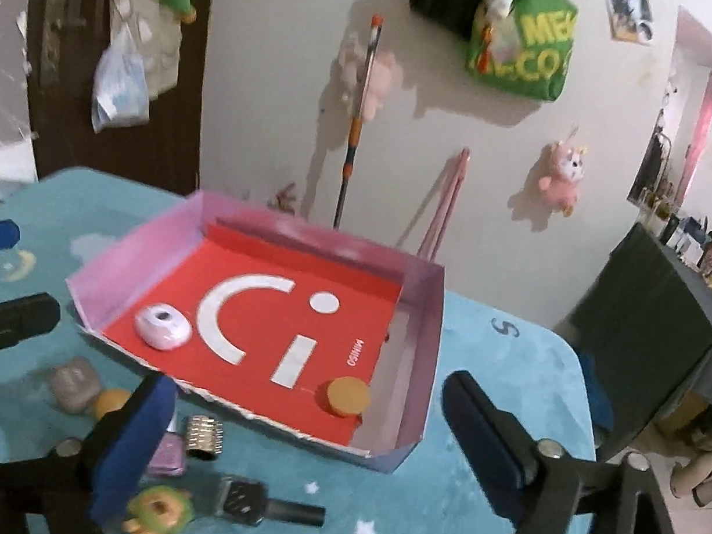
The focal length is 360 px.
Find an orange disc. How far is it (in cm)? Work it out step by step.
Position in the image: (349, 395)
Edge pixels: (324, 397), (370, 397)
Apparent size = 370 - 324 = 46 px
Physical size ~ 3.9 cm
Depth = focal length * physical size / apparent size = 360 * 3.9 / 46 = 30.5 cm
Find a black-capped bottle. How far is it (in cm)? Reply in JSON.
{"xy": [265, 506], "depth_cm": 20.5}
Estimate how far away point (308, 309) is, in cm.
38.9
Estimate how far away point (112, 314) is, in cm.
33.2
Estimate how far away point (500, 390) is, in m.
0.329
